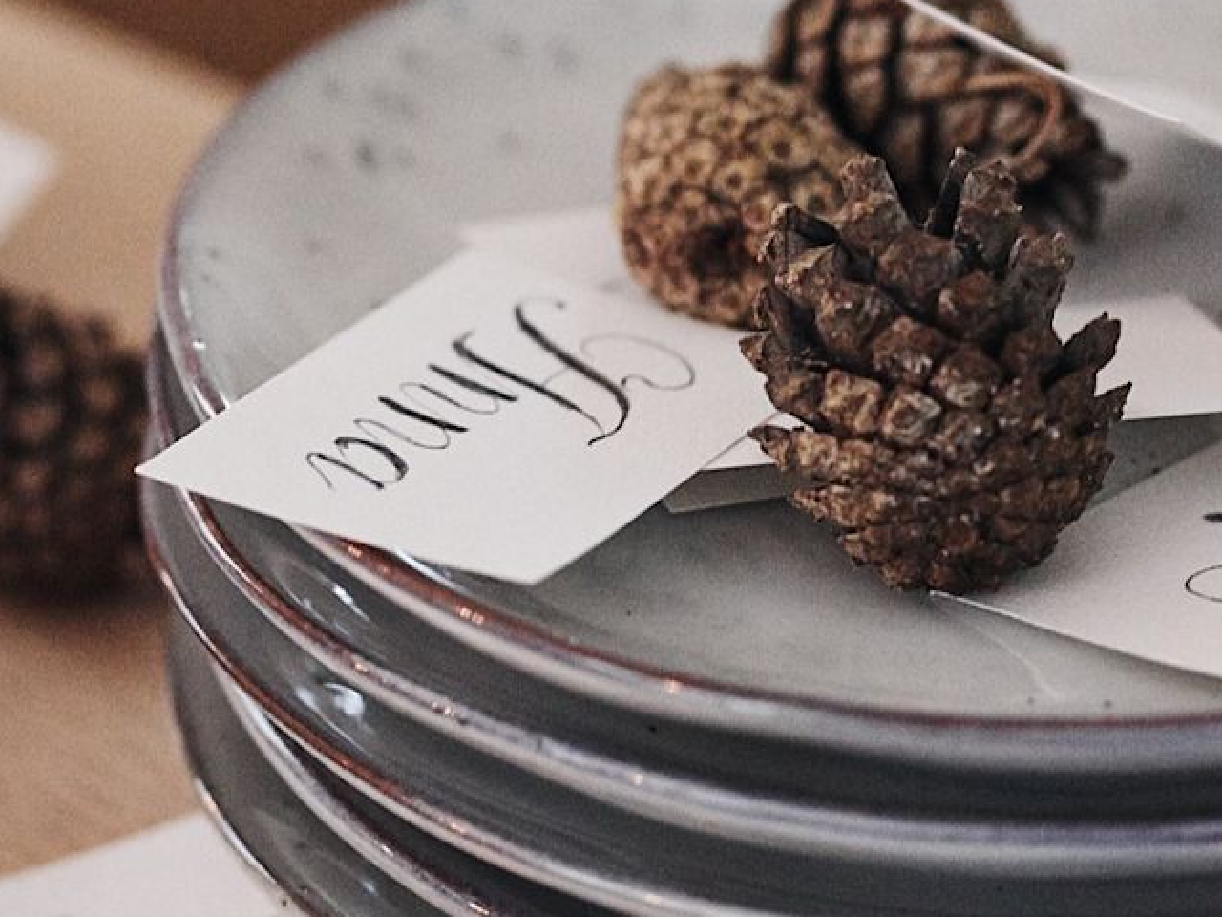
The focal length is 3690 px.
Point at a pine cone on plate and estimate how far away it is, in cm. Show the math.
Position in the image: (932, 381)
Edges: (858, 161), (997, 581)
Size in the image = √((997 - 858)² + (581 - 161)²) = 442 px
True size ≈ 4.7 cm
Distance = focal length · true size / size in the image = 3690 · 4.7 / 442 = 39.2 cm
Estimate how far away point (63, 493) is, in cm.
52.5
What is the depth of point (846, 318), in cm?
39.0
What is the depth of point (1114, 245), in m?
0.480
